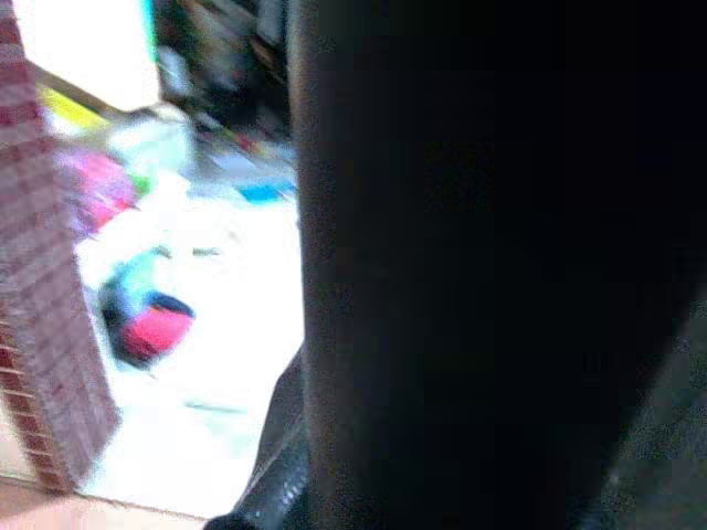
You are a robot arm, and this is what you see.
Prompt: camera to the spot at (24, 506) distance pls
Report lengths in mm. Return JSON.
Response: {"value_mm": 853}

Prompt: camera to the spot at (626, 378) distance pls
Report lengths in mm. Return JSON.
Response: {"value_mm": 58}

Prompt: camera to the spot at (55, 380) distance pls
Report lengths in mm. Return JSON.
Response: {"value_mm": 773}

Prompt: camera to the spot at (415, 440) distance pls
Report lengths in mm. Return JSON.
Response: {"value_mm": 60}

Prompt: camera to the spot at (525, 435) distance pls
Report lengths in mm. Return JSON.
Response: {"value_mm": 60}

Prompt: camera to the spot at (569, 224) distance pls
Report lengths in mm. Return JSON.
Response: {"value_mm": 53}

